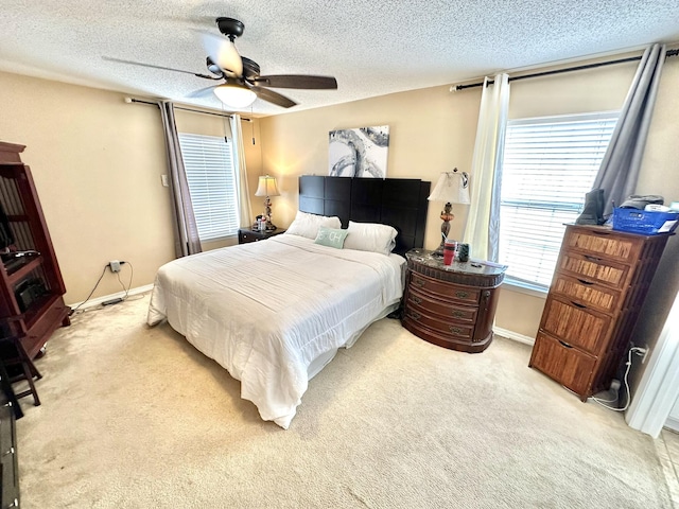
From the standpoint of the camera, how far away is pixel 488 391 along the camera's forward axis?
6.51ft

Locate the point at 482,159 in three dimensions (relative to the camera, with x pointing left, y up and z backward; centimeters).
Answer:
(-129, 86, -245)

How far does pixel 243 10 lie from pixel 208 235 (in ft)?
10.6

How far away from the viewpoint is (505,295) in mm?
2641

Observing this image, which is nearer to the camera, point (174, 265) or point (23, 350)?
point (23, 350)

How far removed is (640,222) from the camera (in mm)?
1604

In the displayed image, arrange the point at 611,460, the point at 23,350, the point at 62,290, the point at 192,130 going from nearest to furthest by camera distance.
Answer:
1. the point at 611,460
2. the point at 23,350
3. the point at 62,290
4. the point at 192,130

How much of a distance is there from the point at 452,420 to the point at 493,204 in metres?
1.82

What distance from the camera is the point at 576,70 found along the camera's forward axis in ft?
6.69

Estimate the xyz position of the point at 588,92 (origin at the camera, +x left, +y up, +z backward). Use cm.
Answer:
(-187, 122, -204)

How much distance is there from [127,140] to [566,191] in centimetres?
453

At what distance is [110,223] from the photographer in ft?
10.5

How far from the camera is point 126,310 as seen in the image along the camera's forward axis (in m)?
3.05

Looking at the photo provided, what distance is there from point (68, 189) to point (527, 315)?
15.8 feet

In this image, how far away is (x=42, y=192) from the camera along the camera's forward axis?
8.89ft

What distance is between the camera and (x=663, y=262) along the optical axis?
6.02 ft

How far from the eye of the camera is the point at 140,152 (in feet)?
10.8

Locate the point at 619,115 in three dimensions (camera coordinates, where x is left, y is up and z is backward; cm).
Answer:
(-201, 100, -194)

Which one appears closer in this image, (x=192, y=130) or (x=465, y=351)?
(x=465, y=351)

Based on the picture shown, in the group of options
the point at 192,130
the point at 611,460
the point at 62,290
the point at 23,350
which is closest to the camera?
the point at 611,460

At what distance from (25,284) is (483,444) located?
359 cm

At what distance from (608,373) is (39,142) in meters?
5.27

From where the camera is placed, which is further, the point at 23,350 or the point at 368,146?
the point at 368,146
